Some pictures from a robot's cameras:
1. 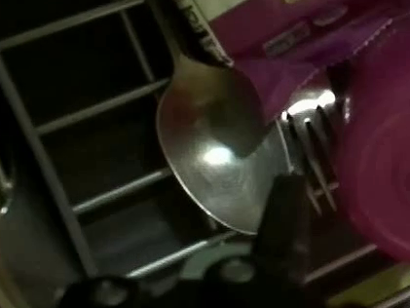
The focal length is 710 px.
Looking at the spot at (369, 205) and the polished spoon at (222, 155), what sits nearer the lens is the spot at (369, 205).
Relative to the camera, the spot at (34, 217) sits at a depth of 163 millimeters.
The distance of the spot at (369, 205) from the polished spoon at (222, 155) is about 73 millimeters.
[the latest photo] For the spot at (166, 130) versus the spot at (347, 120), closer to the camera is the spot at (347, 120).
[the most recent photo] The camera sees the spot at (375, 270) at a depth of 293 millimeters.
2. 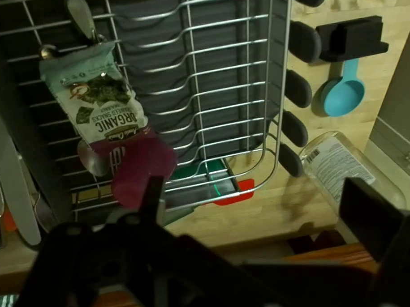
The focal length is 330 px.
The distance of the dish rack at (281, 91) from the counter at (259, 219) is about 412 millimeters.
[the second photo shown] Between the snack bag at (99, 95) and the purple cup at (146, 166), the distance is 106 millimeters.
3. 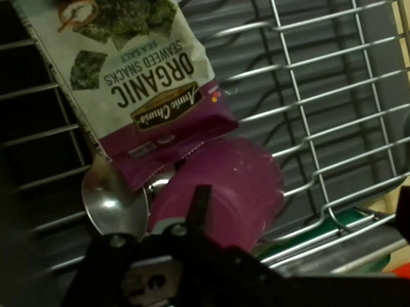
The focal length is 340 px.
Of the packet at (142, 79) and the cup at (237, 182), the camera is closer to the cup.
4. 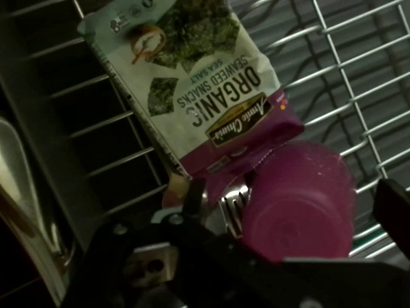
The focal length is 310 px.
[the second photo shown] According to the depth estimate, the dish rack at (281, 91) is 401 millimeters from the camera.
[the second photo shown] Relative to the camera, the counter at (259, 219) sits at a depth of 746 millimeters.
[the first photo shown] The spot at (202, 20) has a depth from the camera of 220 millimeters.
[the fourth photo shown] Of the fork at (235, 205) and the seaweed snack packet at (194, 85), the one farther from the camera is the fork.
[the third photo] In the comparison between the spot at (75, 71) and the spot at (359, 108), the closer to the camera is the spot at (75, 71).
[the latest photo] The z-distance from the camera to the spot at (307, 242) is 158 millimeters.
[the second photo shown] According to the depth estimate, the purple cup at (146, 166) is 419 millimeters from the camera.
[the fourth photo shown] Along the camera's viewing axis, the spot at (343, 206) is 159 millimeters out.
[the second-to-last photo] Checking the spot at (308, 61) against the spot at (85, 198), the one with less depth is the spot at (85, 198).
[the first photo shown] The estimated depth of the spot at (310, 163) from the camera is 259 millimeters.
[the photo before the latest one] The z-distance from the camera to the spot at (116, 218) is 246 millimeters.
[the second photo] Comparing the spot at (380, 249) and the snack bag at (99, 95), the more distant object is the snack bag at (99, 95).
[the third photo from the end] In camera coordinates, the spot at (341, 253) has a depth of 636 millimeters.
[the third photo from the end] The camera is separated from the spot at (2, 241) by 564 millimeters.
